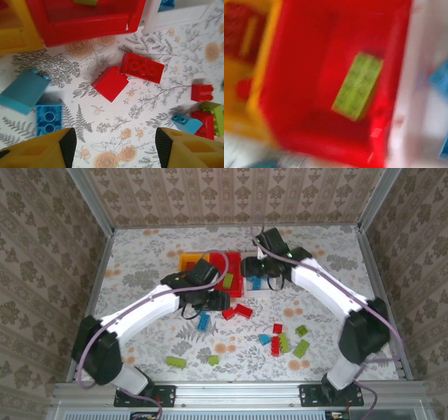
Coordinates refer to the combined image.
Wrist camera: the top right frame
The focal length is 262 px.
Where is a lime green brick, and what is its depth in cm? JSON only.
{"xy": [358, 85], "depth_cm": 26.9}
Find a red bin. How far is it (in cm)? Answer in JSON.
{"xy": [326, 130], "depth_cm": 29.1}
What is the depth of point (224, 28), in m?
0.289
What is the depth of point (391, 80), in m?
0.201
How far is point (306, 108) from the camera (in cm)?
29.6
